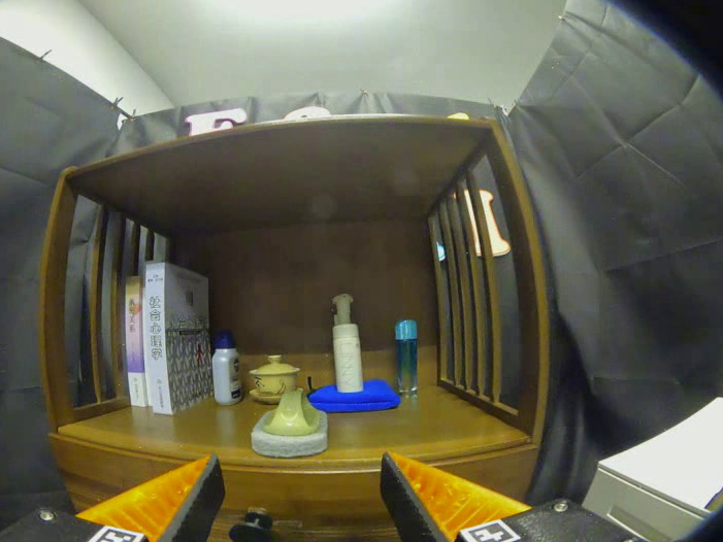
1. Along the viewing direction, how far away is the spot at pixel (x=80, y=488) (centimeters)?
Approximately 20.8 cm.
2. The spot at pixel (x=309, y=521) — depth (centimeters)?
Approximately 22.8 cm.
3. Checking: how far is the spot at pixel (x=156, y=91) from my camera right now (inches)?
Approximately 76.9 in.
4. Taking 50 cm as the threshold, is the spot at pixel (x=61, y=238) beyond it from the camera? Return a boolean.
False
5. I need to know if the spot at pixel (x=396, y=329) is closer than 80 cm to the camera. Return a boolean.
True
